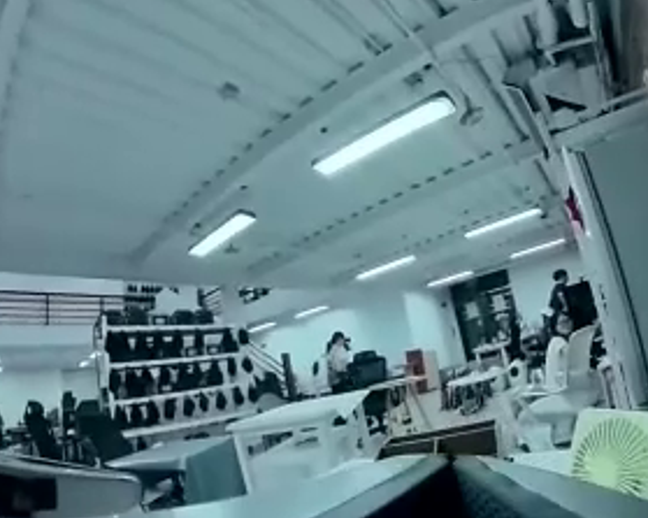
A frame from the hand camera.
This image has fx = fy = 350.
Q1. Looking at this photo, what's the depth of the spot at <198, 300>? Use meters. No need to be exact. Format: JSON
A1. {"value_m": 5.29}

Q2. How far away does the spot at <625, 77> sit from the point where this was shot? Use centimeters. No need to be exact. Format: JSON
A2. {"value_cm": 158}

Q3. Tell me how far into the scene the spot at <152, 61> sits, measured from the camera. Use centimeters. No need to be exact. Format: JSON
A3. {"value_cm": 218}

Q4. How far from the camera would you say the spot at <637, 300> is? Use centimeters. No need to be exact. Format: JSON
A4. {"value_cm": 71}

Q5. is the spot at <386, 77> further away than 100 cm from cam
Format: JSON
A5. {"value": true}

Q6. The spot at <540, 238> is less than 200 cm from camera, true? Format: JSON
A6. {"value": false}

